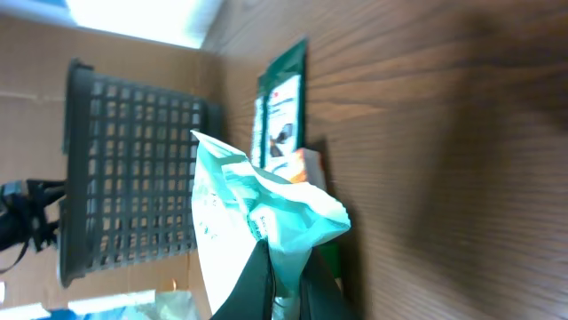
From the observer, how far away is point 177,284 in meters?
0.969

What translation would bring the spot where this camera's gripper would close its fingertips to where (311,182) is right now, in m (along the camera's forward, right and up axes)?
(0.156, 0.027, 0.014)

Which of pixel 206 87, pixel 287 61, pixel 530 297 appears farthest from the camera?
pixel 206 87

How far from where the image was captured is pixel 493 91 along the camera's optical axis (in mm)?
138

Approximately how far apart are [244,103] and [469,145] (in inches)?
15.31

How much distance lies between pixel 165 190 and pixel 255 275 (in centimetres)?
56.1

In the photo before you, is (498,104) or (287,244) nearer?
(287,244)

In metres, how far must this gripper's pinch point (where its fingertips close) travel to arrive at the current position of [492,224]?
0.109

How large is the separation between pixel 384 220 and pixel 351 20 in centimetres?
16.4

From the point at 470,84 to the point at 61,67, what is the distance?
3.446 ft

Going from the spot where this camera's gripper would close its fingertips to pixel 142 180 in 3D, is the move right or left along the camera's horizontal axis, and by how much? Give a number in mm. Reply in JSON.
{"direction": "left", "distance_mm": 269}

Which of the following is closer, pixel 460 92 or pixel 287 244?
pixel 287 244

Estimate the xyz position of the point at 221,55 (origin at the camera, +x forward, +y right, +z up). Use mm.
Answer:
(671, -140, 240)

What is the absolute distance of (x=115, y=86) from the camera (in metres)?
0.523

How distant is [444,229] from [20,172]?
1040 mm

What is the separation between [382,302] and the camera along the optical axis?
194 mm

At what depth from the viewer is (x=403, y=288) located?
0.180m

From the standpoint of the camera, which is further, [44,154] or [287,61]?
[44,154]

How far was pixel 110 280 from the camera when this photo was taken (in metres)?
0.875

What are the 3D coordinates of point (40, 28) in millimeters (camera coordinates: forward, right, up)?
(827, -698, 375)

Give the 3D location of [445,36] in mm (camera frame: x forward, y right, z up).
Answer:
(161, 93, 69)

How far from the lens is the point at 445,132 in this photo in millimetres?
160

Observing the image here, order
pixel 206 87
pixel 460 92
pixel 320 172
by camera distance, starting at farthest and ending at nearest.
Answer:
1. pixel 206 87
2. pixel 320 172
3. pixel 460 92

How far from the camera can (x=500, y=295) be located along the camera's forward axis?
131mm

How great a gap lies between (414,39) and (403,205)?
105mm

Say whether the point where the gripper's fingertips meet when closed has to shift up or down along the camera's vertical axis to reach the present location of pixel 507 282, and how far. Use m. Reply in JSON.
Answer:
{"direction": "down", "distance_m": 0.021}

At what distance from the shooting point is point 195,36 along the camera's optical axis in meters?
0.922
